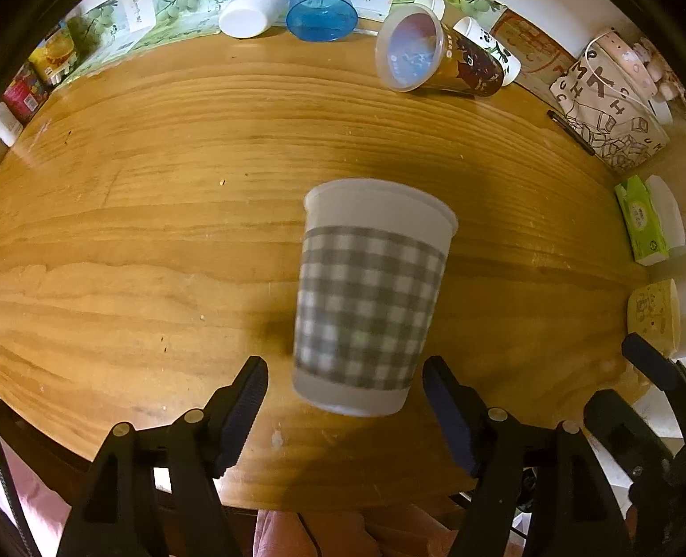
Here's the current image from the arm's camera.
Question: Which one is more distant from the lens: pixel 432,264 or pixel 279,313?
Options: pixel 279,313 | pixel 432,264
Answer: pixel 279,313

Question: Using depth, how far is pixel 432,264 from pixel 358,442?
Options: 0.172m | 0.109m
Answer: 0.109m

Question: Please report the distance between the lens and pixel 373,259.
Options: 0.179m | 0.088m | 0.043m
Answer: 0.088m

Question: How much farther off is pixel 358,442 than pixel 356,289?
Options: 0.046m | 0.005m | 0.022m | 0.011m
Answer: 0.046m

Question: what is distance of pixel 357,164 to the camera
Options: 0.175m | 0.106m
Answer: 0.175m

Question: How far from the camera would you say pixel 143,158 is?
Options: 0.219m | 0.152m | 0.316m
Answer: 0.152m

Question: Estimate the true distance between pixel 356,289 and pixel 373,259. I need it in m.
Answer: 0.011m

Question: Not the pixel distance, the real one: how far is pixel 279,313 from pixel 143,158?
Options: 0.042m | 0.163m | 0.082m
Answer: 0.163m

